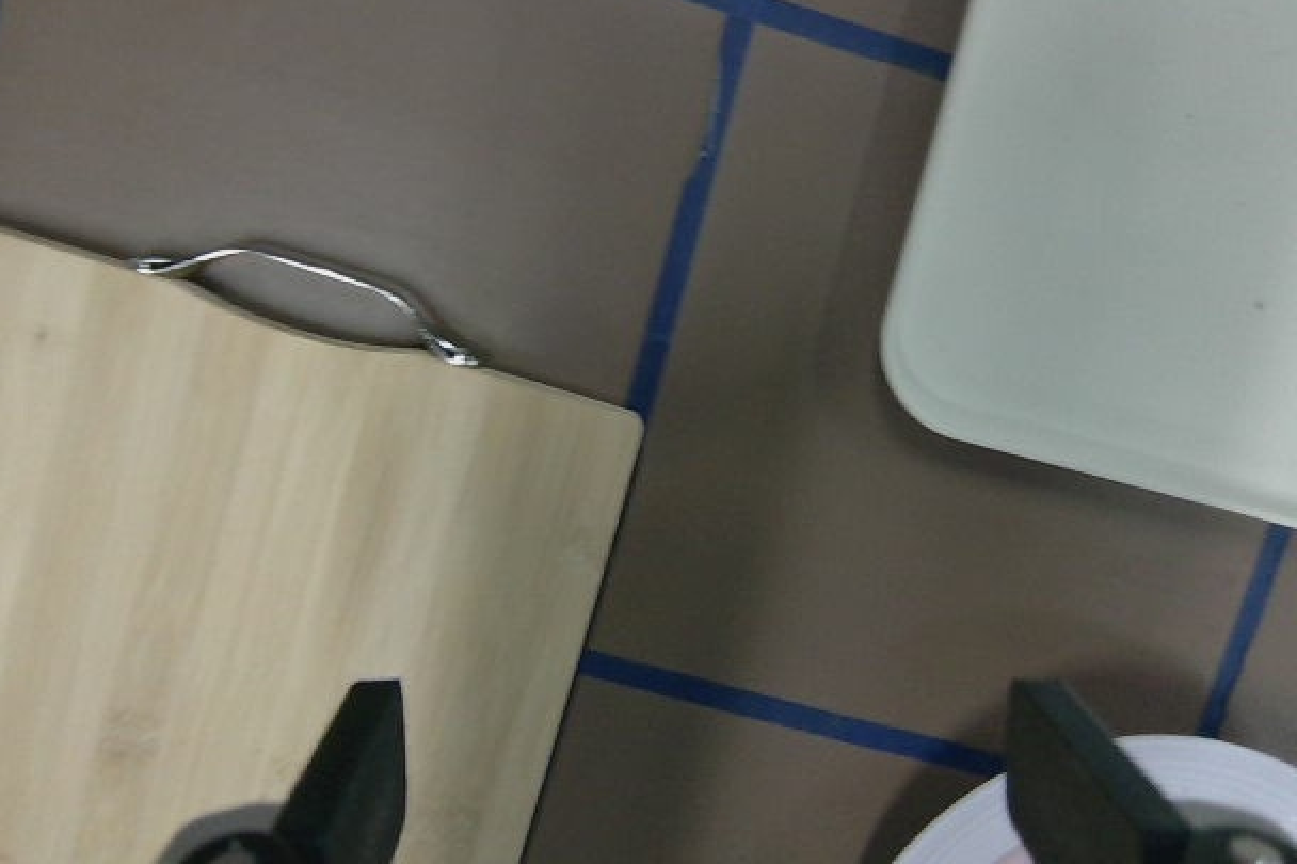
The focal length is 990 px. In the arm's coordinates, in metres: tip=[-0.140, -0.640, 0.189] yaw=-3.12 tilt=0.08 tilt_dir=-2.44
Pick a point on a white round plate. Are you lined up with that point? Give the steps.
White round plate: at (1219, 784)
Spot straight below the gripper: (628, 487)
Gap right in the picture ≈ 0.201 m
Gap up in the picture ≈ -0.106 m
Picture right, in the arm's axes = (cos(yaw), sin(yaw)) = (cos(-3.12), sin(-3.12)) = (-1.000, -0.022)
Picture up, in the arm's axes = (-sin(yaw), cos(yaw)) = (0.022, -1.000)
Move = gap right × picture right + gap up × picture up = 0.201 × (-1.000, -0.022) + (-0.106) × (0.022, -1.000) = (-0.203, 0.102) m
Goal = tip + move = (-0.140, -0.640) + (-0.203, 0.102) = (-0.343, -0.538) m
Length of the move = √((-0.203)² + 0.102²) = 0.227 m
Lined up (within 0.02 m)? 0.227 ≥ 0.02, so no
